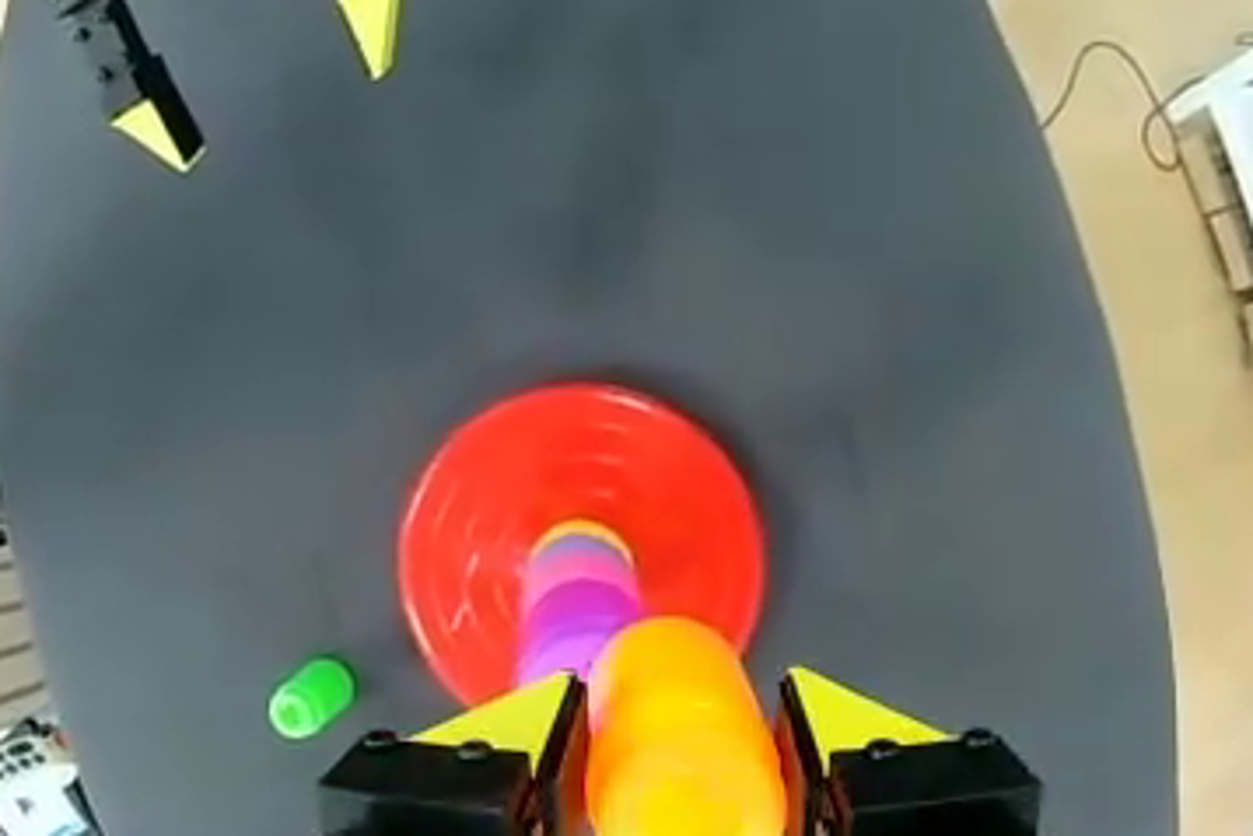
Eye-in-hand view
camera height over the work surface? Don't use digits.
three hundred fifty millimetres
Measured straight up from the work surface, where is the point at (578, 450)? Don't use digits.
twenty millimetres
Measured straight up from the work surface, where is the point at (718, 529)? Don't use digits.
twenty millimetres
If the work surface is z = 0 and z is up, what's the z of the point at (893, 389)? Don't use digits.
zero millimetres
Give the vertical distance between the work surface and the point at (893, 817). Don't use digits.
two hundred sixty-seven millimetres
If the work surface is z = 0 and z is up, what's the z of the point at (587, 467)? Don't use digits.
twenty-one millimetres
